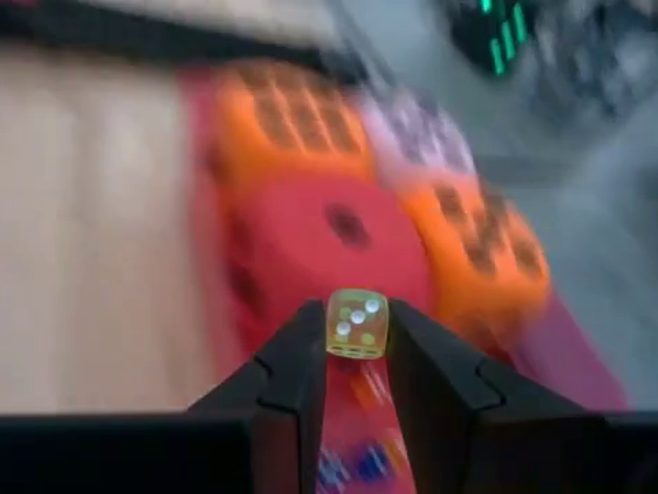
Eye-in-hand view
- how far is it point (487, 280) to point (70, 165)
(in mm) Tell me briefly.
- ~258 mm
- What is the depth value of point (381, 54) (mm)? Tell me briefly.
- That's 2791 mm.
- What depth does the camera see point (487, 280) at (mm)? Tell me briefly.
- I'd estimate 220 mm.
